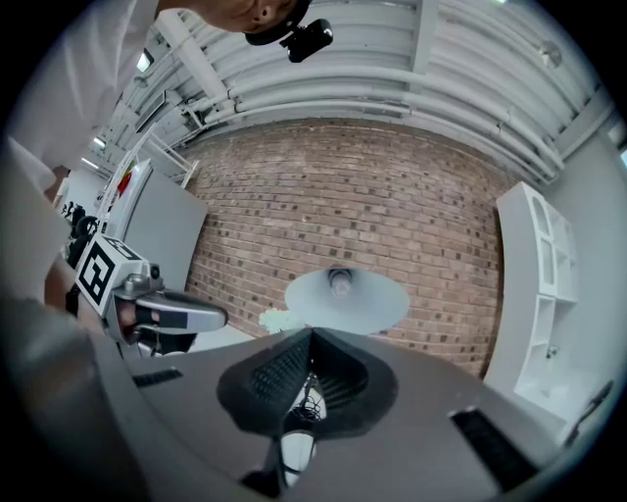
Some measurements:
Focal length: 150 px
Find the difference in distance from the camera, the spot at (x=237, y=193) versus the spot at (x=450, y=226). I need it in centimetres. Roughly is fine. About 32 cm further away.
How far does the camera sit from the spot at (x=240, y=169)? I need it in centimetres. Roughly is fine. Close to 110 cm.
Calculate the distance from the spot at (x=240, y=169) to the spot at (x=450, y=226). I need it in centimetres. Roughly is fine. About 160 cm apart.
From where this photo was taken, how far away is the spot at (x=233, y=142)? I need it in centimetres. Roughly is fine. 124 cm or so.
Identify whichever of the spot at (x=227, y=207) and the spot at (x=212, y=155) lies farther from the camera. The farther one is the spot at (x=212, y=155).
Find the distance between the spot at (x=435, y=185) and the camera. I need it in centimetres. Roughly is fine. It's roughly 78 cm from the lens.
